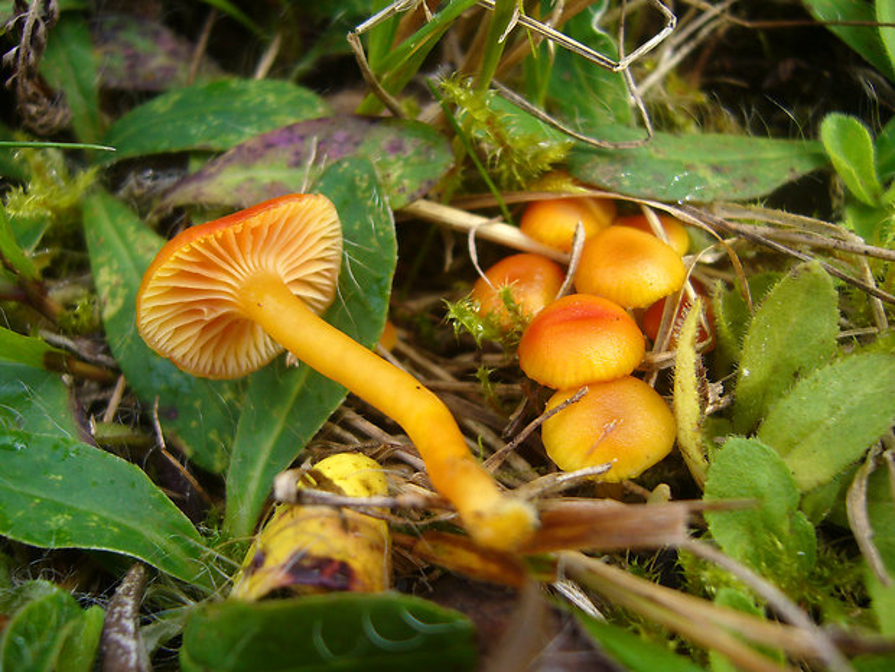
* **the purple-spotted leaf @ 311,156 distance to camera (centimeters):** 10.1
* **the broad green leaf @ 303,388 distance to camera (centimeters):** 9.5
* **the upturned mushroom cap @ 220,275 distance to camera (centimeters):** 9.0
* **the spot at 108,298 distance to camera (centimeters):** 10.1
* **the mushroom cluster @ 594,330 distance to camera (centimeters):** 8.4
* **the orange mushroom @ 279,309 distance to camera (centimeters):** 9.0
